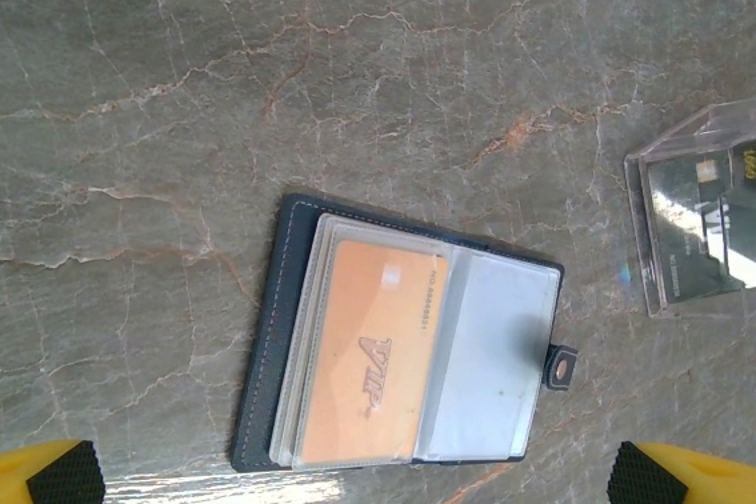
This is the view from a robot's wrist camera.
- How far must the end effector move forward until its tips are level with the card holder at (403,330)?
(1) 0.674 m
(2) 0.371 m
(3) 0.205 m
(4) 0.113 m
- (4) 0.113 m
- How far in the gripper's pointing direction does the orange-brown card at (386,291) lie beyond the fingertips?
(1) 0.113 m
(2) 0.167 m
- (1) 0.113 m
- Compared with the jaws, is the orange-brown card on the left or the right?
(1) left
(2) right
- (2) right
